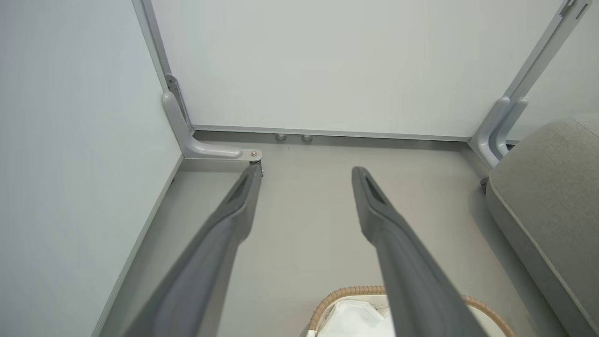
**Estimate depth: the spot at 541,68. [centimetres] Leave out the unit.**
62.6

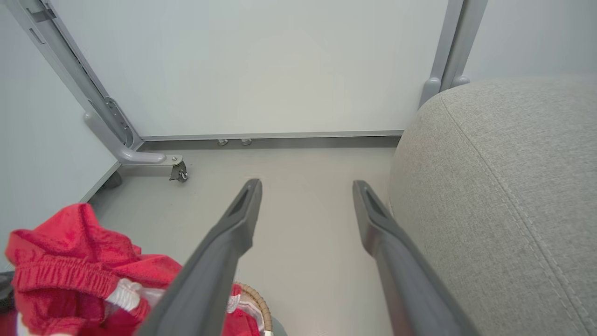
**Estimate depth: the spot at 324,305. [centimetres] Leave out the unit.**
46.7

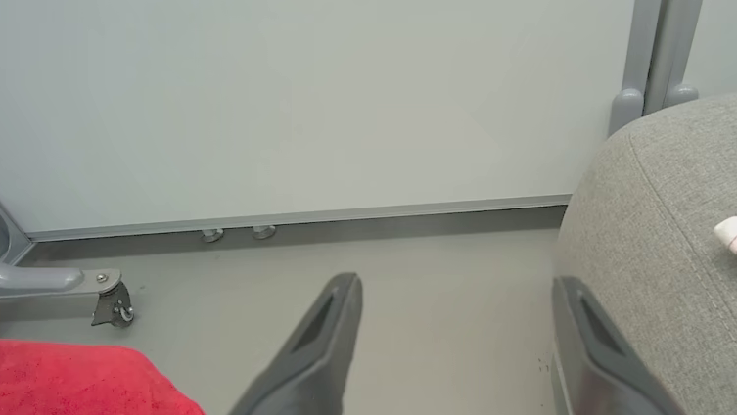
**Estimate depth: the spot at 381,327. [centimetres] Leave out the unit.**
69.6

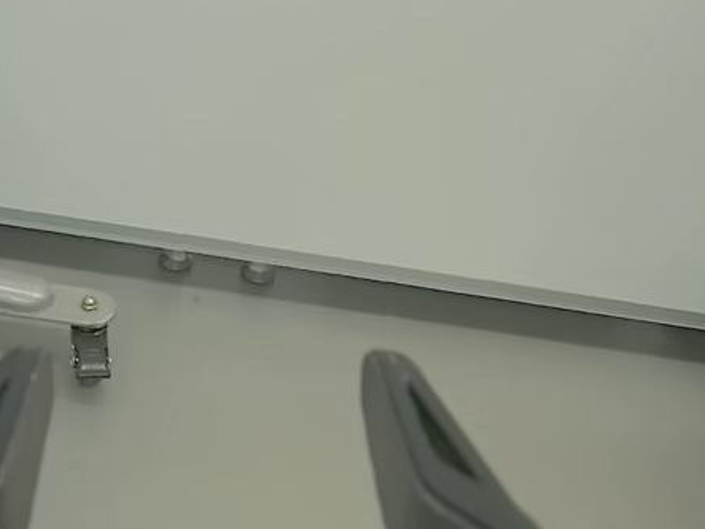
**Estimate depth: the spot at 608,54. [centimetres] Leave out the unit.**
75.6

